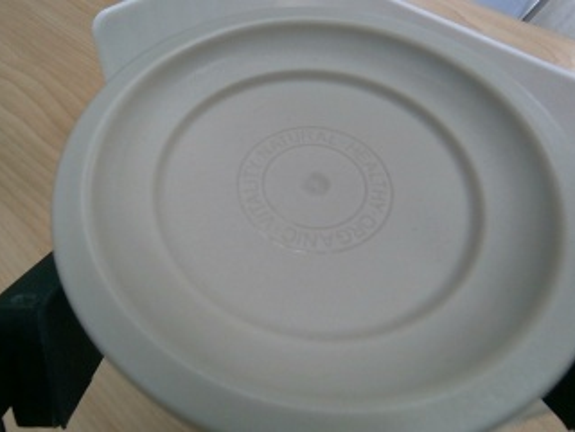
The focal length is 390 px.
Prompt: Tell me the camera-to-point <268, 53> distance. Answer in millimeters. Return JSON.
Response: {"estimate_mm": 90}

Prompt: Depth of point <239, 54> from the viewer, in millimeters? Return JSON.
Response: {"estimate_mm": 89}

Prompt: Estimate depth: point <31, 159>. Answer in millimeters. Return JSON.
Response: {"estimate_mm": 240}

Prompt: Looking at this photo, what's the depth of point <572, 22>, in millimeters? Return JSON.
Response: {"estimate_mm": 1772}

